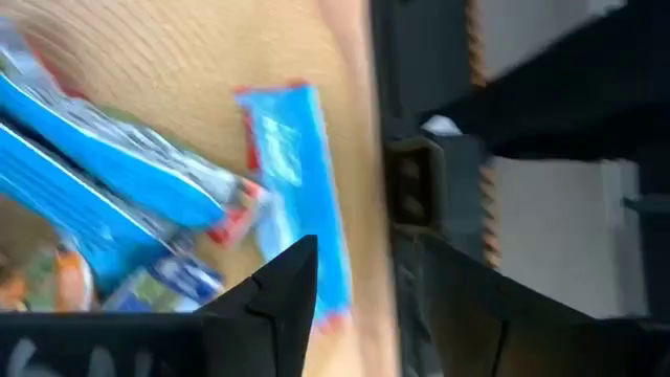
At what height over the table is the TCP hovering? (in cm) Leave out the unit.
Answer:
6.6
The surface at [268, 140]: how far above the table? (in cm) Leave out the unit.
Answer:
2.2
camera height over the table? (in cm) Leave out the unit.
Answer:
16.8
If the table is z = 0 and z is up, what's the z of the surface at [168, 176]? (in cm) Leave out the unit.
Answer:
2.4
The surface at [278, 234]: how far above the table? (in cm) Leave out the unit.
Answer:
2.3
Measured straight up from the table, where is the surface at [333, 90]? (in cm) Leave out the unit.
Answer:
0.0
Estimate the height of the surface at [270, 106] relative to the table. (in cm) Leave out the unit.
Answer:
2.1
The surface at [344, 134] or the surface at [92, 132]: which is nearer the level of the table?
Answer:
surface at [344, 134]
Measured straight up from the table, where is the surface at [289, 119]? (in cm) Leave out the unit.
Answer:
2.2
